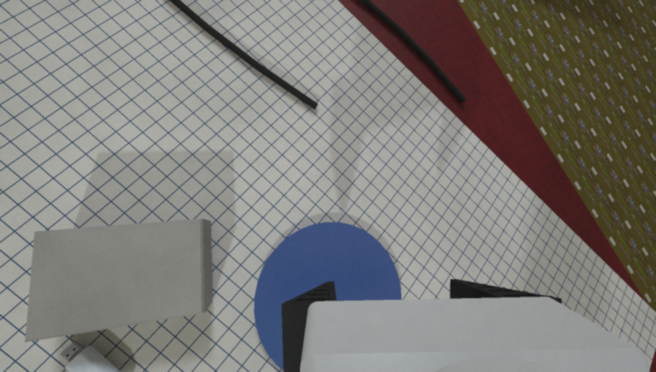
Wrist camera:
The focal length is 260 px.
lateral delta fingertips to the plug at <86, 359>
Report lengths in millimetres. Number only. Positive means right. -163
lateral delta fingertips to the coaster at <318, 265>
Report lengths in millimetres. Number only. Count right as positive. -43
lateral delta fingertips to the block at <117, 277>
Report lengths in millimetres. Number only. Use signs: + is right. -142
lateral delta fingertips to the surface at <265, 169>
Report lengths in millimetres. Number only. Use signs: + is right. -81
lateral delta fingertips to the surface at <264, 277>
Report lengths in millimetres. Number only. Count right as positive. -77
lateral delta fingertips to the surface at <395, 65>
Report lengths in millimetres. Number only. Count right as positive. 23
